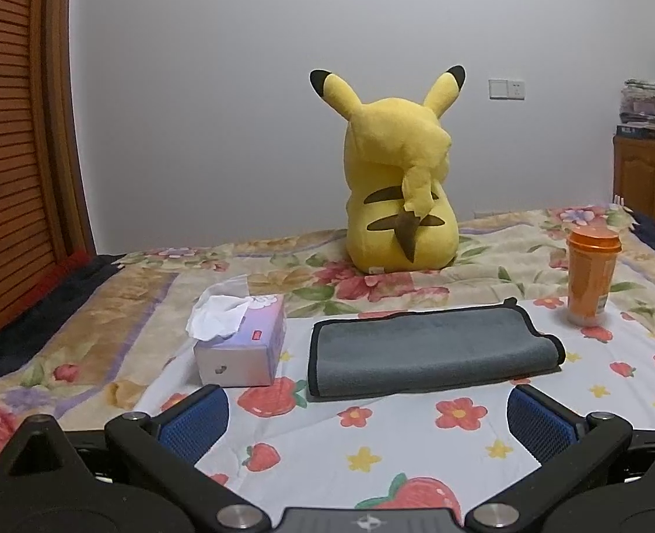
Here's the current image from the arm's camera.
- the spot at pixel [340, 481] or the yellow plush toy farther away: the yellow plush toy
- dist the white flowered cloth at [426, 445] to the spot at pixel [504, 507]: 13.5 inches
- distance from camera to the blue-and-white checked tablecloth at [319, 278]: not found
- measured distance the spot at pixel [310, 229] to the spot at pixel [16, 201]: 50.8 inches
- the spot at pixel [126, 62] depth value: 64.4 inches
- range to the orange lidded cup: 20.2 inches
